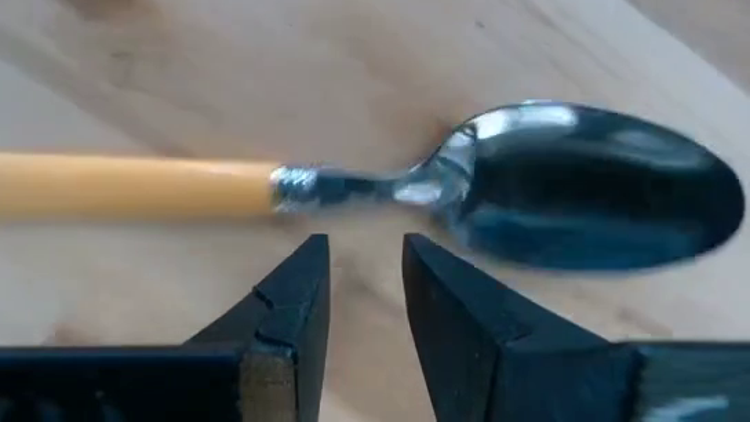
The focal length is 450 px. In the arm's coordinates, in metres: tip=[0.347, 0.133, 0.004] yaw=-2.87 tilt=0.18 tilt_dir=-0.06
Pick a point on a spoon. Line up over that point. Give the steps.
Spoon: at (360, 188)
Where the gripper would land: (375, 231)
Gap right in the picture ≈ -0.004 m
Gap up in the picture ≈ 0.012 m
Picture right, in the arm's axes = (cos(yaw), sin(yaw)) = (cos(-2.87), sin(-2.87)) = (-0.963, -0.268)
Picture up, in the arm's axes = (-sin(yaw), cos(yaw)) = (0.268, -0.963)
Move = gap right * picture right + gap up * picture up = -0.004 * (-0.963, -0.268) + 0.012 * (0.268, -0.963) = (0.007, -0.010) m
New position = tip + move = (0.347, 0.133) + (0.007, -0.010) = (0.354, 0.123) m
Distance to move = sqrt(0.007^2 + (-0.010)^2) = 0.012 m
Lined up to begin with (within 0.02 m)? 0.012 < 0.02, so yes
